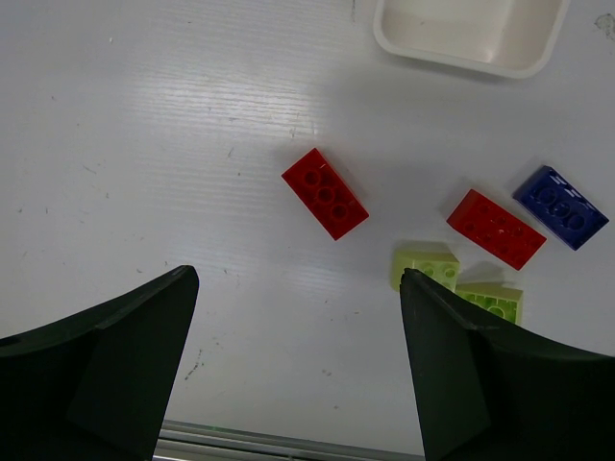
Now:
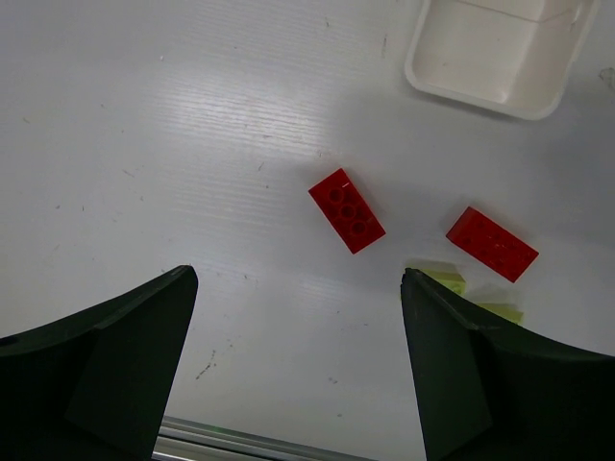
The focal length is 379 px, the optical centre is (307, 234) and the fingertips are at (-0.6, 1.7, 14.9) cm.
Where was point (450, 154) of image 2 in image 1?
[434, 124]
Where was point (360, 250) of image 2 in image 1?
[343, 235]
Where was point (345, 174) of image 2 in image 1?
[320, 154]
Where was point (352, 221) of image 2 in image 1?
[331, 205]
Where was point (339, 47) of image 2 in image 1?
[303, 13]
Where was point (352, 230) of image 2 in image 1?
[332, 215]
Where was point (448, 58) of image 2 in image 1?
[424, 16]
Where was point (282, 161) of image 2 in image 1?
[252, 145]
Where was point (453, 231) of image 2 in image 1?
[454, 217]
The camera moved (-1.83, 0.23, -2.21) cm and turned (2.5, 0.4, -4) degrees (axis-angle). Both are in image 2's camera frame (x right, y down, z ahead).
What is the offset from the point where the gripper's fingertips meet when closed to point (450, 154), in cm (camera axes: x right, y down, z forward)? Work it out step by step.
Same point in image 1: (434, 124)
Lens distortion: small
With the camera's turn undone = (434, 124) rotated by (-2.5, -0.4, 4) degrees = (436, 151)
Parallax in x = 436 - 450 = -14 px
Pixels from centre = 436 - 307 = 129 px
Depth = (focal length * move right - pixels from centre * move ahead) / parallax = (379 * (-1.83) - 129 * (-2.21)) / (-14) = (-693.57 - (-285.09)) / (-14) = -408.48 / (-14) = 29.2 cm
Right of the camera = (x - centre x) * depth / focal length = (450 - 307) * 29.2 / 379 = 11.0 cm
Down from the camera = (y - centre y) * depth / focal length = (154 - 234) * 29.2 / 379 = -6.2 cm
From the fingertips = (right, down, depth) - fingertips = (11.0, -6.2, 29.2) - (-0.6, 1.7, 14.9) = (11.6, -7.9, 14.3) cm
Between the fingers? no
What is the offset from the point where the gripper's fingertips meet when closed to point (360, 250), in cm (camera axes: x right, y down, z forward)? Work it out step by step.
Same point in image 1: (343, 235)
Lens distortion: small
With the camera's turn undone = (343, 235) rotated by (-2.5, -0.4, 4) degrees = (340, 254)
Parallax in x = 340 - 360 = -20 px
Pixels from centre = 340 - 307 = 33 px
Depth = (focal length * move right - pixels from centre * move ahead) / parallax = (379 * (-1.83) - 33 * (-2.21)) / (-20) = (-693.57 - (-72.93)) / (-20) = -620.64 / (-20) = 31.0 cm
Right of the camera = (x - centre x) * depth / focal length = (360 - 307) * 31.0 / 379 = 4.3 cm
Down from the camera = (y - centre y) * depth / focal length = (250 - 234) * 31.0 / 379 = 1.3 cm
From the fingertips = (right, down, depth) - fingertips = (4.3, 1.3, 31.0) - (-0.6, 1.7, 14.9) = (4.9, -0.4, 16.1) cm
Between the fingers? no
